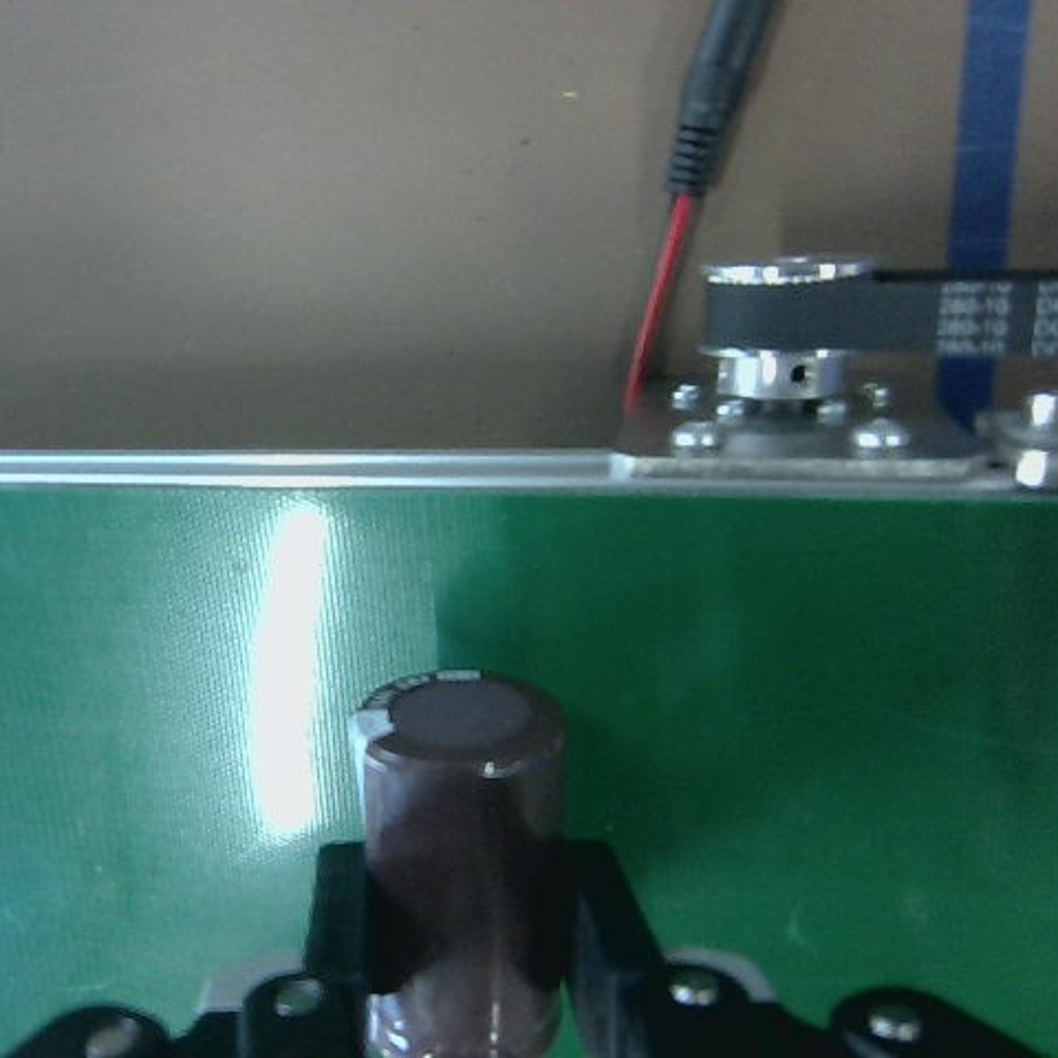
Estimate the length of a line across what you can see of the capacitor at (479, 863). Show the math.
Physical size ≈ 2.7 cm
Edges: (368, 865), (558, 863)
Size in the image = √((558 - 368)² + (865 - 863)²) = 190 px
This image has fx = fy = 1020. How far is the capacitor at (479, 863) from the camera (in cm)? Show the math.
Depth = focal length × physical size / size in the image = 1020 × 2.7 / 190 = 14.5 cm
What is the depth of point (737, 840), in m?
0.160
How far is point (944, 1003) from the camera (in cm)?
10.6
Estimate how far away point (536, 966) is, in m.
0.145
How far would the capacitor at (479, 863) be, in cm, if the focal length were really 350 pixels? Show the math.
Depth = focal length × physical size / size in the image = 350 × 2.7 / 190 = 5.0 cm
